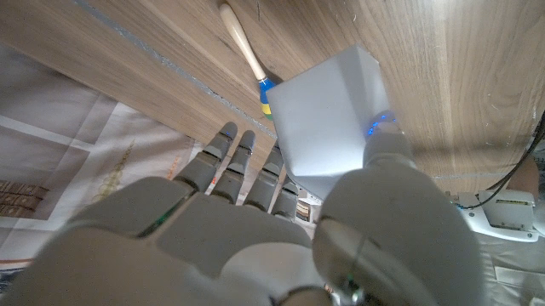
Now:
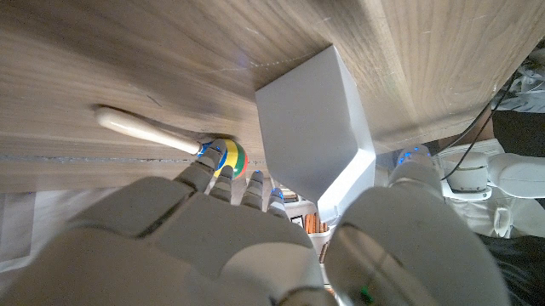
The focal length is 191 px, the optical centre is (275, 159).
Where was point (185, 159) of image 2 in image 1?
[238, 107]
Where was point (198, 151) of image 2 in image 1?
[263, 79]
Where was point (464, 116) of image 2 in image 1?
[502, 157]
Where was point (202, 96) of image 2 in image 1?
[289, 19]
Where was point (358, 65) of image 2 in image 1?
[411, 24]
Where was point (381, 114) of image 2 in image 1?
[418, 110]
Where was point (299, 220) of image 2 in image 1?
hidden
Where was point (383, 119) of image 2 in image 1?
[419, 121]
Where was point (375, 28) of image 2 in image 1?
out of view
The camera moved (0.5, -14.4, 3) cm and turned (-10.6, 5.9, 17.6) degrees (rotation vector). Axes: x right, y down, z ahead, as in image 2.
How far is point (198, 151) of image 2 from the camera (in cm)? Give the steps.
In image 1: (263, 79)
Lens distortion: small, but non-square pixels can throw off triangulation
Depth by eye ~ 23.8 cm
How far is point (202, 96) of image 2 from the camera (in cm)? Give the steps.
In image 1: (289, 19)
Lens distortion: small, but non-square pixels can throw off triangulation
Depth by eye ~ 17.2 cm
